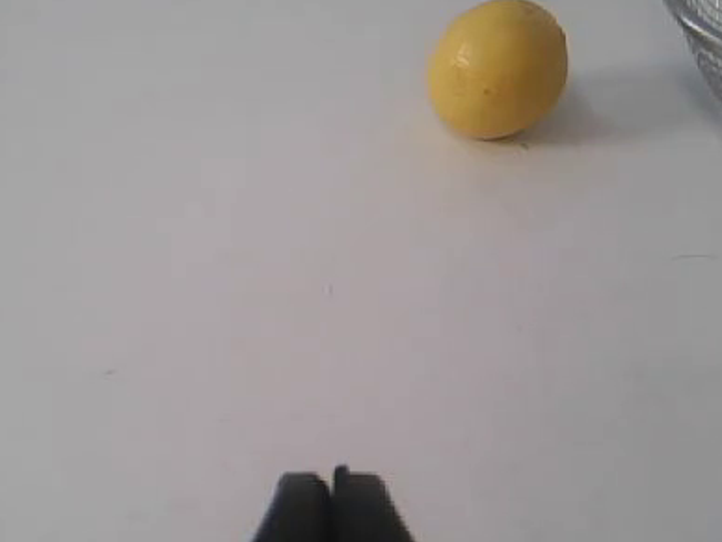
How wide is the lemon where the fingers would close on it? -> Best guess: 2.4 inches.
